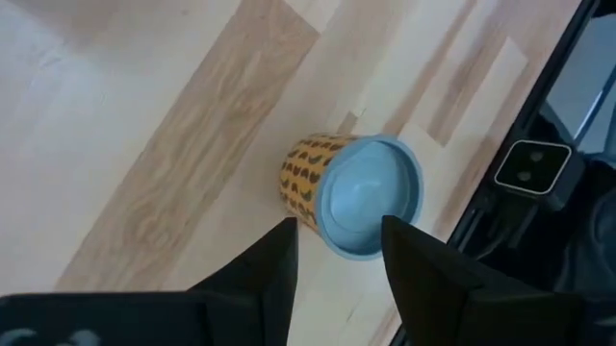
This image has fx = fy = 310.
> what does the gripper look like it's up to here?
it seems to be reaching for a cup on a wooden surface.
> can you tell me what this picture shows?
a black gripper is next to a patterned orange cup with a light blue rim and inside, on a wooden surface with some dark equipment at the right.
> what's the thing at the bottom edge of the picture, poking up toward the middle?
black gripper fingers
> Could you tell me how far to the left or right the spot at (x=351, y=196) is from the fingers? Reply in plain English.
Seen from the wrist camera, the spot at (x=351, y=196) is offset from the fingertips by 1.3 cm right.
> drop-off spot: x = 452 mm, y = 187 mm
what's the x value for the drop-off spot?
452 mm
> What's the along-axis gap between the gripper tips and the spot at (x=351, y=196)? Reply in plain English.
Measured along the approach axis, the fingertips are short of the spot at (x=351, y=196) by 6.8 cm.
